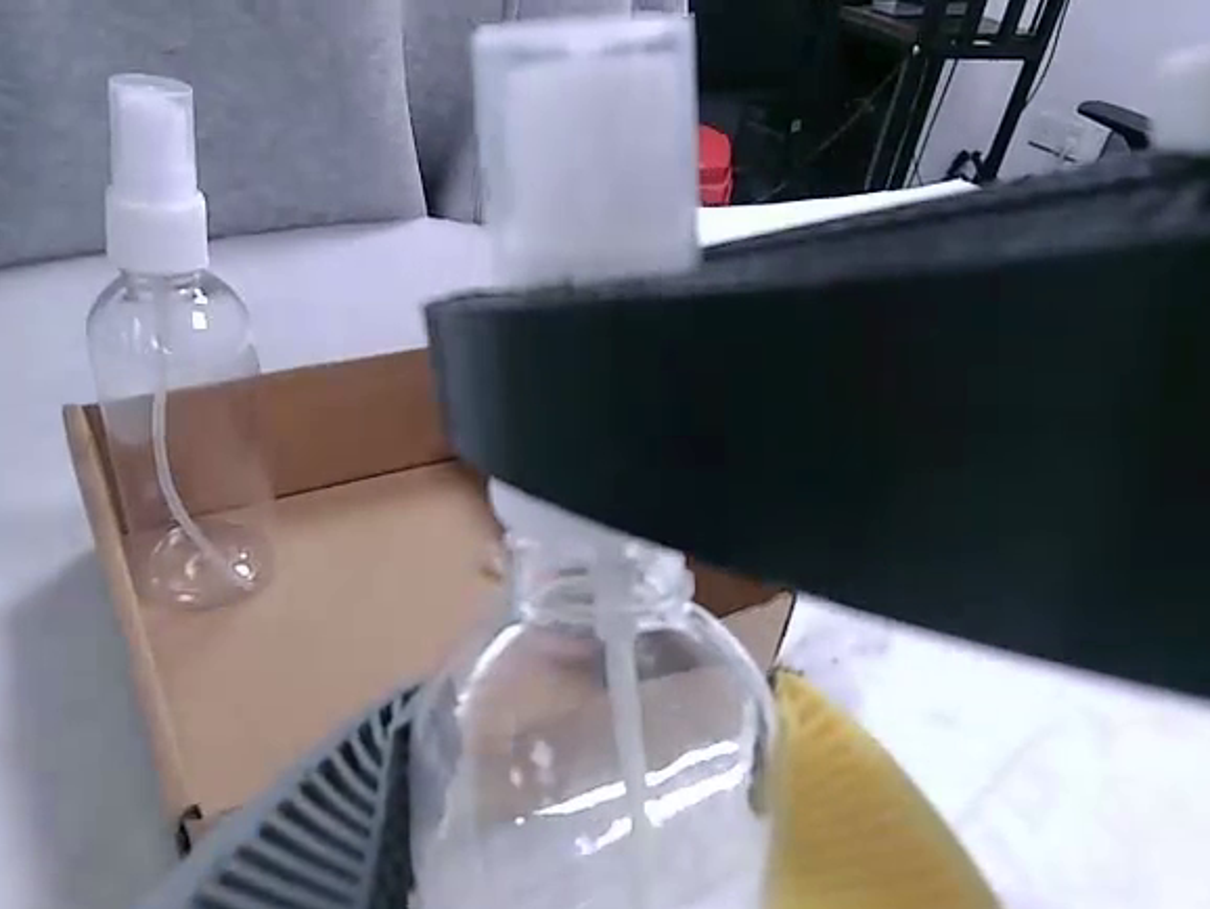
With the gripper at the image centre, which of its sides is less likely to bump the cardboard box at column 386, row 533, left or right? right
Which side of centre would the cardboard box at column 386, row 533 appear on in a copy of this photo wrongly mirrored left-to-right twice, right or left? left
